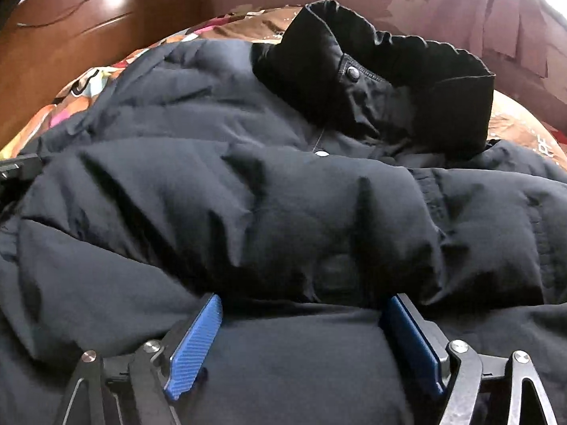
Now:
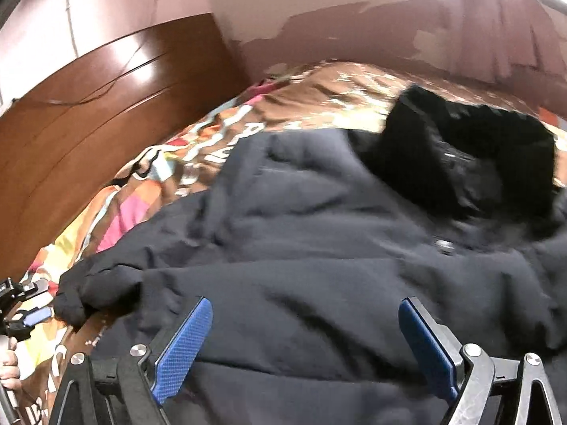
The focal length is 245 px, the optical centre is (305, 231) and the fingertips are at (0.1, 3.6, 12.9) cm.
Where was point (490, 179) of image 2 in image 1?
[402, 104]
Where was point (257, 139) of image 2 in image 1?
[168, 47]
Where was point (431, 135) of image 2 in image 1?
[332, 45]
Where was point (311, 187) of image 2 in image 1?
[188, 82]
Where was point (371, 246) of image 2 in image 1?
[216, 131]
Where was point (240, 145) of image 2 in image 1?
[149, 51]
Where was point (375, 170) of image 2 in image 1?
[260, 73]
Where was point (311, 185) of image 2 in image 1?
[189, 81]
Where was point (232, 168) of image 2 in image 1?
[130, 68]
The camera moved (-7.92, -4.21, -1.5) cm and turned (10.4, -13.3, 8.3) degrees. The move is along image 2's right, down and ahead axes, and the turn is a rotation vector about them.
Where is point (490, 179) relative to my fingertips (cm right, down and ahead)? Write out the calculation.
Same point in image 1: (402, 104)
Lens distortion: too large to triangulate
Estimated depth ≈ 20.4 cm
Right of the camera ≈ 19.9 cm
Down from the camera ≈ -5.6 cm
Offset = (right, down, depth) − fingertips = (19.9, -5.6, 20.4) − (0.1, 3.6, 12.9) = (19.8, -9.2, 7.5) cm
Between the fingers? no
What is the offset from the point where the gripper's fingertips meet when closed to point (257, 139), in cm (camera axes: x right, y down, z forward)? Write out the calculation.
Same point in image 1: (168, 47)
Lens distortion: too large to triangulate
Estimated depth ≈ 27.0 cm
Right of the camera ≈ -5.7 cm
Down from the camera ≈ -10.8 cm
Offset = (right, down, depth) − fingertips = (-5.7, -10.8, 27.0) − (0.1, 3.6, 12.9) = (-5.8, -14.4, 14.1) cm
Between the fingers? no
